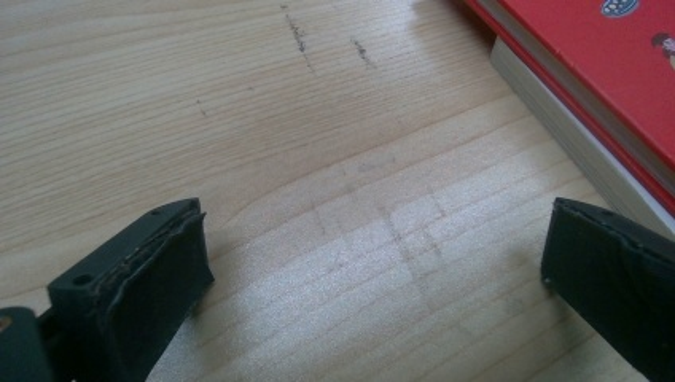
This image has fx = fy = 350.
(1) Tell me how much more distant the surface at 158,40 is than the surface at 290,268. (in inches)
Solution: 1.6
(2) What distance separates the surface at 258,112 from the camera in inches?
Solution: 4.9
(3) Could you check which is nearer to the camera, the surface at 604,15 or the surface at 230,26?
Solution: surface at 604,15
